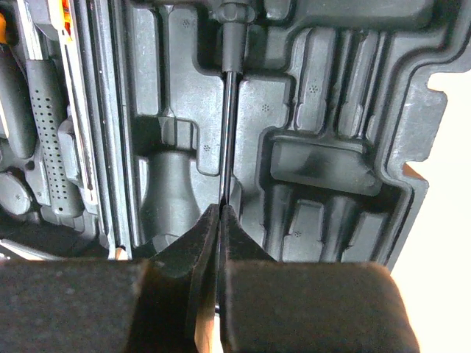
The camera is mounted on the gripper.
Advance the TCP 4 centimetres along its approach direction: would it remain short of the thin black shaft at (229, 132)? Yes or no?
no
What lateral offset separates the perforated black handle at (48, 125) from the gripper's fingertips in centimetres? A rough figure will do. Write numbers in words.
left: eleven centimetres
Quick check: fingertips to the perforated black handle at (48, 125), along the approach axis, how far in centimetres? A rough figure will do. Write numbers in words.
five centimetres
